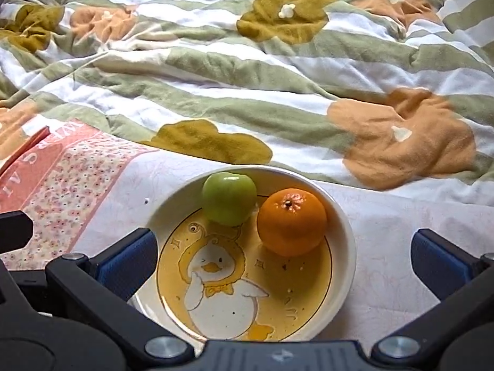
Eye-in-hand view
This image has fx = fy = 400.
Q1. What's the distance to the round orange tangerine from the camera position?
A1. 13.1 inches.

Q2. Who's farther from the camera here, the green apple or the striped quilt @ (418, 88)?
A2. The striped quilt.

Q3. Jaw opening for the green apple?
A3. 2.0 inches.

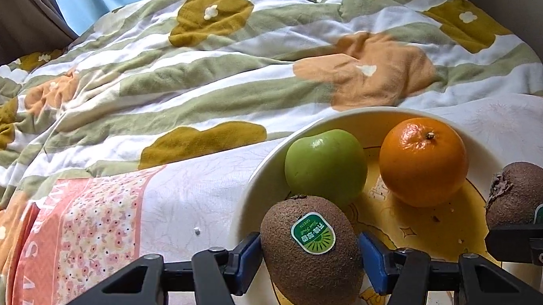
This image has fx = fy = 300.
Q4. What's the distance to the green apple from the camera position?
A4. 7.1 inches.

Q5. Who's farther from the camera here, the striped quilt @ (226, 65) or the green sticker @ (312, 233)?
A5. The striped quilt.

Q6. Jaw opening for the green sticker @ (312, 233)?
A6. 0.8 inches.

